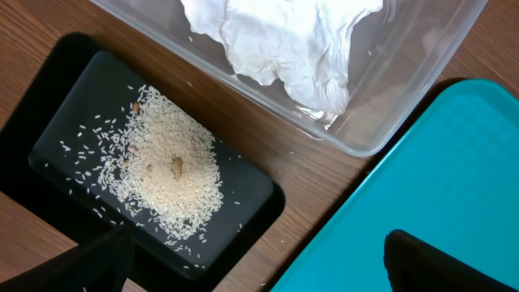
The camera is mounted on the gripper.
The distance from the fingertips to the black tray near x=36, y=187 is 338 mm.
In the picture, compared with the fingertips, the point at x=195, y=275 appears lower.
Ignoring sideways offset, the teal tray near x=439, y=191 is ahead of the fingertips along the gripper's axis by 184 mm.
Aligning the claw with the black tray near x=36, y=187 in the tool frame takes 264 mm to the left and 105 mm down.
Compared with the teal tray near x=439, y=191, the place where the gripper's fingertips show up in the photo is lower.
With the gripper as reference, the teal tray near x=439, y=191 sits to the right.
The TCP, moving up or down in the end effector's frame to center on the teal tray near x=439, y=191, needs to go 109 mm down.
